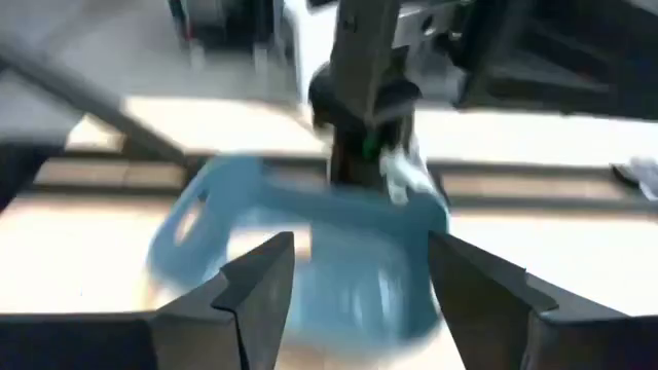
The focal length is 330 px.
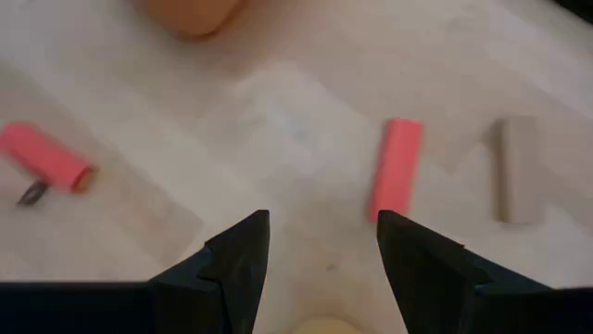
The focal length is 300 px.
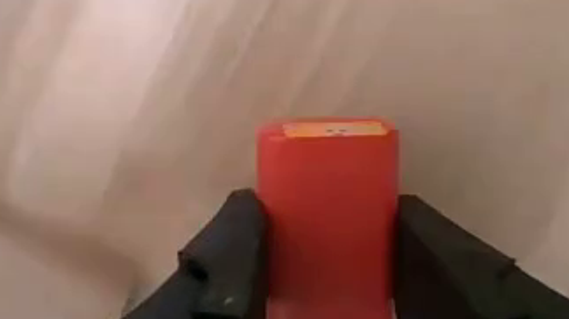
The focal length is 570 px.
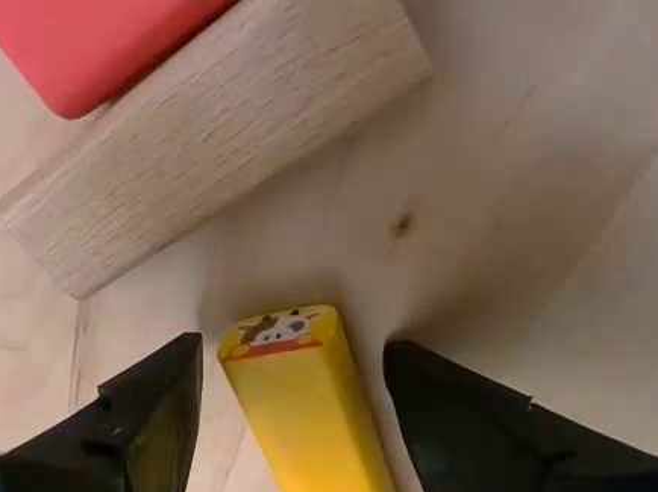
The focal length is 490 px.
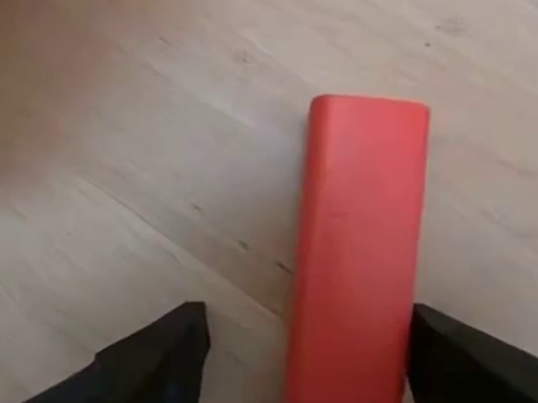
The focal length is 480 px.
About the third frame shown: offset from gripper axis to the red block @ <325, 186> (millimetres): left 2; up 15
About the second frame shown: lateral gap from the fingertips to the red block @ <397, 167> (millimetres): right 63
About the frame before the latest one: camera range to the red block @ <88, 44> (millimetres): 66
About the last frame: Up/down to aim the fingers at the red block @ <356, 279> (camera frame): up
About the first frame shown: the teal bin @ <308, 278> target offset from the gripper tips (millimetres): left 29; down 121; forward 147
